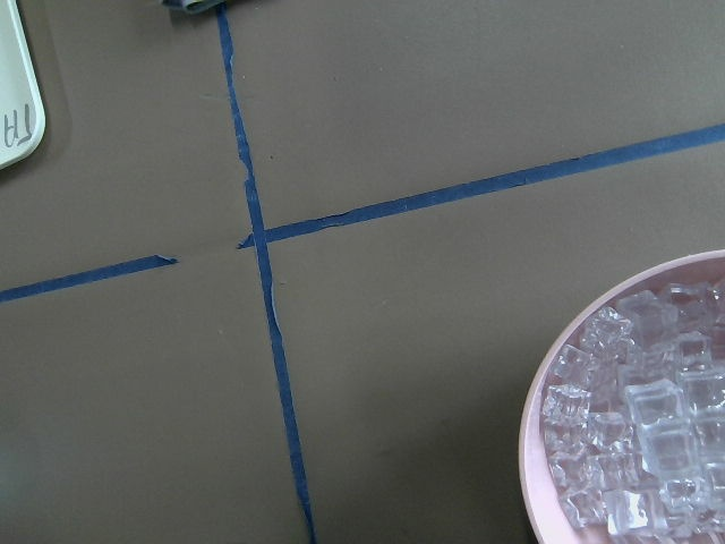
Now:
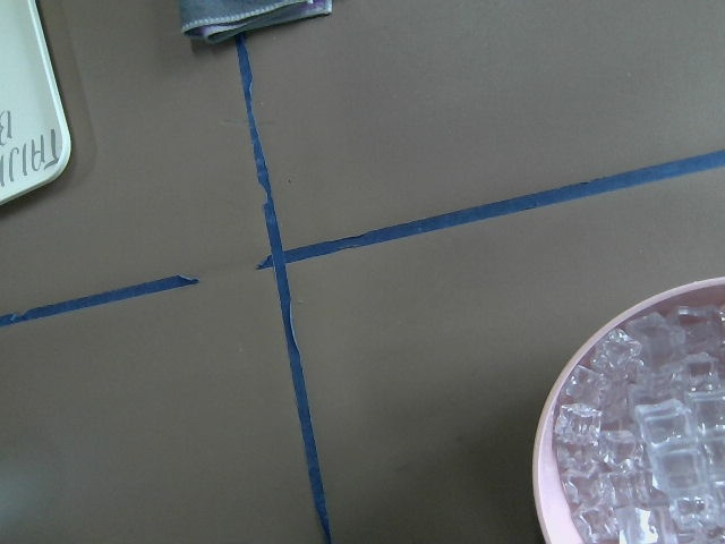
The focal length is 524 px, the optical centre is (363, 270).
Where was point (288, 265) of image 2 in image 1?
[269, 245]
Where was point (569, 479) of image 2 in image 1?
[556, 462]
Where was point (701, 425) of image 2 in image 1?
[693, 405]
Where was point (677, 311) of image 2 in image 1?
[670, 288]
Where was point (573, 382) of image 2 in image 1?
[562, 362]
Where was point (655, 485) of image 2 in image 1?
[645, 468]
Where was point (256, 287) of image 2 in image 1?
[237, 267]
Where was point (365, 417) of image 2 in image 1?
[348, 401]
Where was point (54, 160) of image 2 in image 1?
[28, 136]
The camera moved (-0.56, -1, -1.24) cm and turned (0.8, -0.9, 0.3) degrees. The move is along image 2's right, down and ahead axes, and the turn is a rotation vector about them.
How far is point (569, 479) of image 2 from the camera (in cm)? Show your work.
Same point in image 1: (556, 462)
Lens distortion: small
Without the rotation = (556, 462) rotated by (-0.8, 0.9, -0.3) degrees = (567, 470)
Shift in y = 470 - 479 = -9 px, too small to triangulate
Depth ≈ 31.2 cm
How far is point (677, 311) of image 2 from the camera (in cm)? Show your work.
Same point in image 1: (670, 288)
Lens distortion: small
Without the rotation = (670, 288) rotated by (-0.8, 0.9, -0.3) degrees = (681, 294)
Shift in y = 294 - 311 = -17 px
Pixels from centre = 294 - 270 = 24 px
Depth = (focal length × move down - pixels from centre × move ahead) / shift = (524 × (-1) - 24 × (-1.24)) / (-17) = (-524 - (-29.76)) / (-17) = -494.24 / (-17) = 29.1 cm
